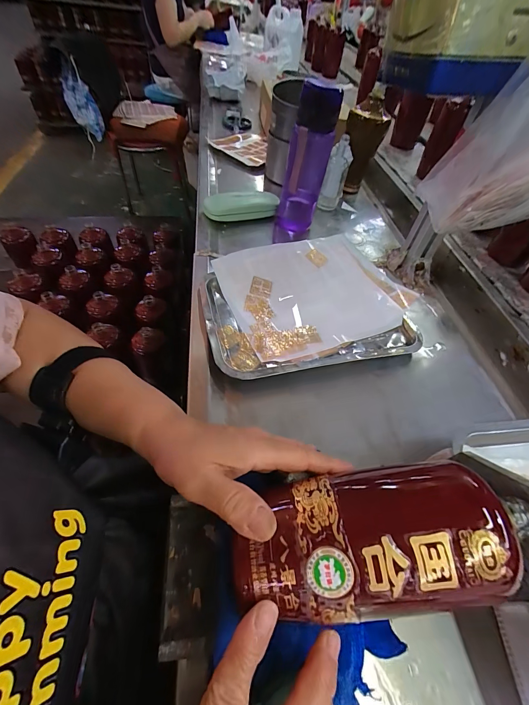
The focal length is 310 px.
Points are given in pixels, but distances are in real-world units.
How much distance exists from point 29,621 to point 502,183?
1.717ft

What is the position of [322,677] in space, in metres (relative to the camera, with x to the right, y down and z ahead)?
(0.031, 0.173, 0.163)

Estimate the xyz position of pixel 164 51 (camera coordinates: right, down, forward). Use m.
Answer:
(-0.499, -1.503, 1.533)

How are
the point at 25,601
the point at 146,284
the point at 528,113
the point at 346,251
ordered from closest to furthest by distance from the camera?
1. the point at 25,601
2. the point at 528,113
3. the point at 346,251
4. the point at 146,284

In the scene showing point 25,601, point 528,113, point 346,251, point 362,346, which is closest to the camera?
point 25,601

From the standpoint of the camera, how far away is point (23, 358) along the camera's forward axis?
27.5 cm

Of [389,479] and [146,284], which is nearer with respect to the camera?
[389,479]

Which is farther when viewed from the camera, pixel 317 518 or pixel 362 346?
pixel 362 346

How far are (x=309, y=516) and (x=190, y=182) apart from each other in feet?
7.403

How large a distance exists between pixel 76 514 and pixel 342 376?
0.322 m

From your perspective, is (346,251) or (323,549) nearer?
(323,549)

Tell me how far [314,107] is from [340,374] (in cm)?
39.7

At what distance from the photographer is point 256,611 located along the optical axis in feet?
0.561

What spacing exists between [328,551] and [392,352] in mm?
302

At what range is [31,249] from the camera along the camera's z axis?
82.4 centimetres

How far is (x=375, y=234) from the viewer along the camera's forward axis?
2.110 ft

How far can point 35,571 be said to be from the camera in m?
0.163

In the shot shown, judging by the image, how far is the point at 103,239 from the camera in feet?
2.873

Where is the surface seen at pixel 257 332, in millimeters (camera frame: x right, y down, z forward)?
(-9, -28, 434)

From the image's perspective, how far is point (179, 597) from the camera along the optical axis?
23.4cm

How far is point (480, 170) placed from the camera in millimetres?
346

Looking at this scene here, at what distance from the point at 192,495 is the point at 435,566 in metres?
0.144

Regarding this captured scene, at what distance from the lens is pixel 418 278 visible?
1.840ft
